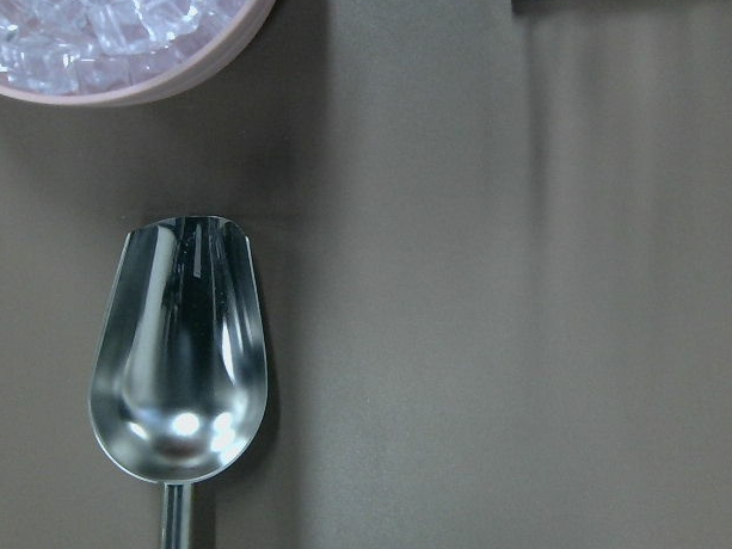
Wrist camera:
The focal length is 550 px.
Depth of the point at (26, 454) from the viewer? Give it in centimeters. approximately 34.3 cm
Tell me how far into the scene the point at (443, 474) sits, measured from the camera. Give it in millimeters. approximately 341 mm
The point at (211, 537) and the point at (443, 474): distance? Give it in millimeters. approximately 150 mm
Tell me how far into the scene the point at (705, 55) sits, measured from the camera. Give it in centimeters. approximately 32.3 cm
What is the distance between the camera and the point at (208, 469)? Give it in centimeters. approximately 30.0 cm
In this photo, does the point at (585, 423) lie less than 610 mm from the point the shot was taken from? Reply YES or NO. YES
